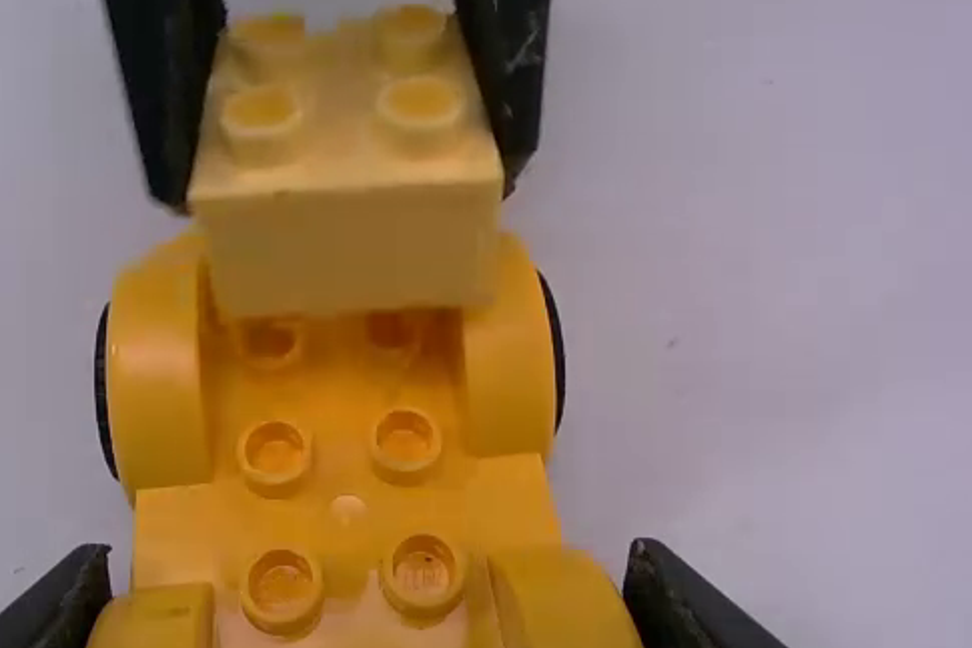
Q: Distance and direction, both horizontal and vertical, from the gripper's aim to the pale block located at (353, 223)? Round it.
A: Move 0 cm to the left and 4 cm up to align with the pale block located at (353, 223).
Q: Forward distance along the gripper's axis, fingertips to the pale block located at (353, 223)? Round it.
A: Approximately 1 cm.
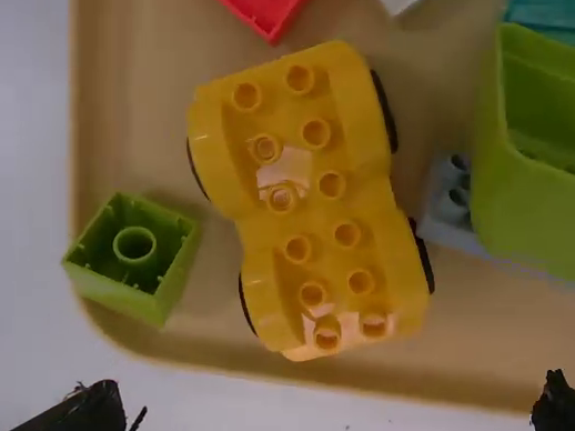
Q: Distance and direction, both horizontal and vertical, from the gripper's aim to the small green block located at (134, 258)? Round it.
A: Move 7 cm to the left and 0 cm up to align with the small green block located at (134, 258).
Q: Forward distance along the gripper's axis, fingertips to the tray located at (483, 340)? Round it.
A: Approximately 7 cm.
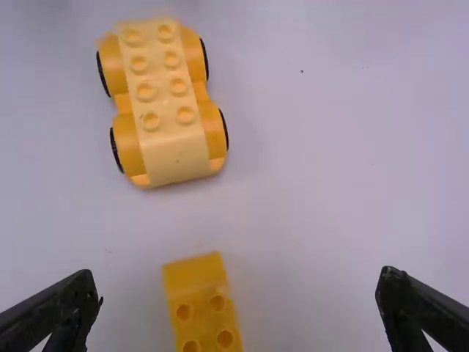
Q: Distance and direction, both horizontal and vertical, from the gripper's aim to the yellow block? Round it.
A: Move 2 cm to the left and 4 cm down to align with the yellow block.
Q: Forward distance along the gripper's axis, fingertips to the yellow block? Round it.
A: Approximately 3 cm.
